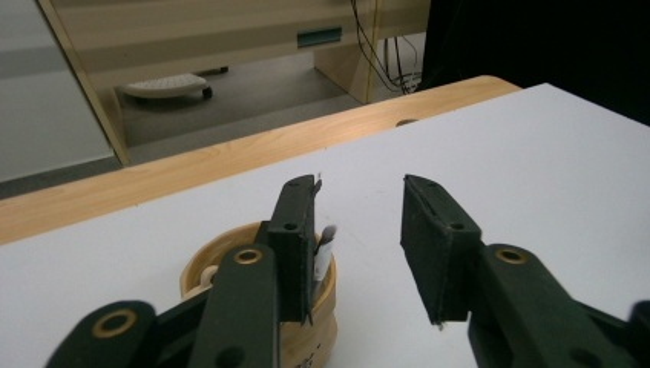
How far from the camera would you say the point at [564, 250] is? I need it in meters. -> 0.277 m
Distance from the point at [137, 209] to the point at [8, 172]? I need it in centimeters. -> 117.9 cm
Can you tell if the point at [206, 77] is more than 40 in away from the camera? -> Yes
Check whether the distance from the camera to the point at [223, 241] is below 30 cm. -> Yes
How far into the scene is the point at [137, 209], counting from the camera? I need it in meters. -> 0.305 m
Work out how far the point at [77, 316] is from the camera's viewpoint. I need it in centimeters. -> 22.9 cm
